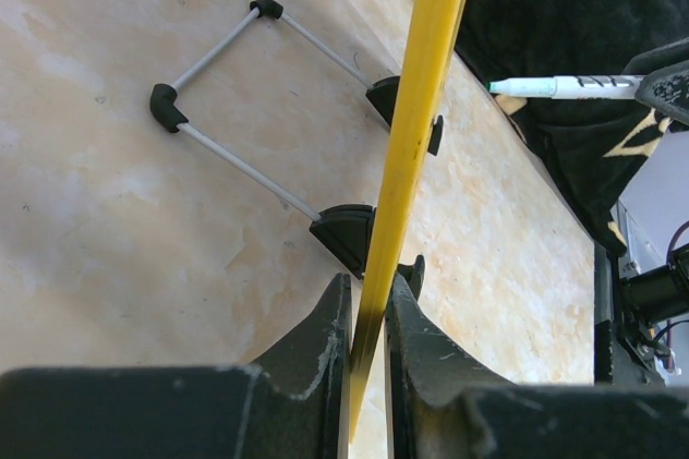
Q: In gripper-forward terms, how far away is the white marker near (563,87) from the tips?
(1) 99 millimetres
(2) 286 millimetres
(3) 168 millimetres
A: 1
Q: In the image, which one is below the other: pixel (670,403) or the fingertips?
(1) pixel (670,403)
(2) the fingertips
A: 1
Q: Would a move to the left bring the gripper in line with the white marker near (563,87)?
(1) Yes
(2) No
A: 2
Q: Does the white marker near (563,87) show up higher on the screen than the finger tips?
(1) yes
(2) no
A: 1
